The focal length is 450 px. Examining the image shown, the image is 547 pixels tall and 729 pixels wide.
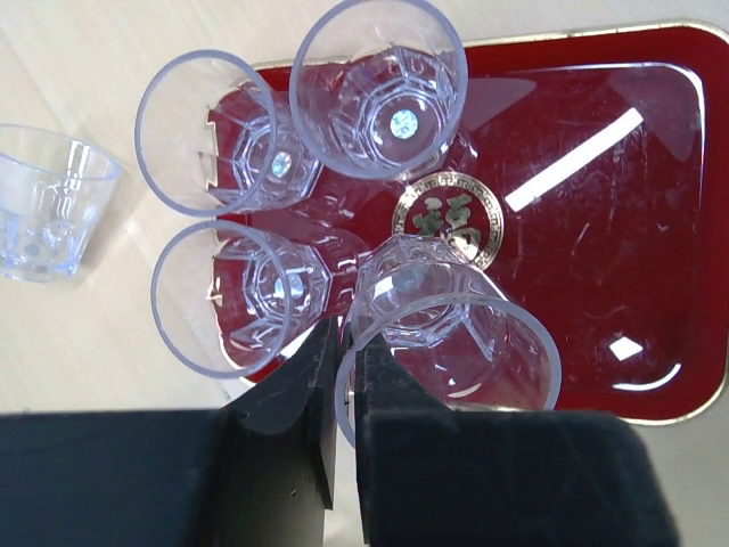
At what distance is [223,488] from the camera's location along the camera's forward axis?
0.040 m

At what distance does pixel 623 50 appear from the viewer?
19.0cm

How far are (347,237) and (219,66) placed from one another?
99 mm

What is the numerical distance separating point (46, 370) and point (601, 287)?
1.136ft

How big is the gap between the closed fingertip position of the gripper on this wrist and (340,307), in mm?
90

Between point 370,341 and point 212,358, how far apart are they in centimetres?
11.5

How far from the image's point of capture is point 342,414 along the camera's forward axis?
0.400 feet

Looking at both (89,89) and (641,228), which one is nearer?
(641,228)

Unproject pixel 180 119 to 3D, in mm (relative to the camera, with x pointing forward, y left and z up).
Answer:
(197, 83, 72)

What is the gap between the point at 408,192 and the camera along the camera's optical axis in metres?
0.226

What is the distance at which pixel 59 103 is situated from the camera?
0.278 m

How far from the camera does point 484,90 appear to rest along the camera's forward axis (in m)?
0.212

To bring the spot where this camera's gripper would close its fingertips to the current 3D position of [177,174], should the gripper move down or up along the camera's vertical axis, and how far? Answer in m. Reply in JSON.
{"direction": "up", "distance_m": 0.062}

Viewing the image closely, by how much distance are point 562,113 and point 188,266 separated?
0.611 ft

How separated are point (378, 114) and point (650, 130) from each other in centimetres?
12.4

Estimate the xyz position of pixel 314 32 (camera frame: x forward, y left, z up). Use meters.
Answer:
(0.158, 0.019, 0.088)

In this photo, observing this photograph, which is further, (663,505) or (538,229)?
(538,229)

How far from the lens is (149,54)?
25.9 centimetres

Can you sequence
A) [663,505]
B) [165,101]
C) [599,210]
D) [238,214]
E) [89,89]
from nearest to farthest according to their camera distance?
[663,505] < [165,101] < [599,210] < [238,214] < [89,89]

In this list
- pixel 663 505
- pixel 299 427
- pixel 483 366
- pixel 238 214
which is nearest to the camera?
pixel 663 505

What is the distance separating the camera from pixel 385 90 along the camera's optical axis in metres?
0.215

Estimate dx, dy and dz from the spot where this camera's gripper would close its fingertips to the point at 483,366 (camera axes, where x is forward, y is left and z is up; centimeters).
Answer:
(0.7, -4.7, -1.4)

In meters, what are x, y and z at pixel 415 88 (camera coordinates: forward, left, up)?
(0.211, -0.023, 0.091)

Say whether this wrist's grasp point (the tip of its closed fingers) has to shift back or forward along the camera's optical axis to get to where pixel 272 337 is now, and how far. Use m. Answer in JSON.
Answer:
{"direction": "forward", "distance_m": 0.078}

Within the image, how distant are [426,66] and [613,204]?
0.106 metres

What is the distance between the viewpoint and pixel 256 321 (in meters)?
0.236

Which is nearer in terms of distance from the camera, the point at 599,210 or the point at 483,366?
the point at 483,366
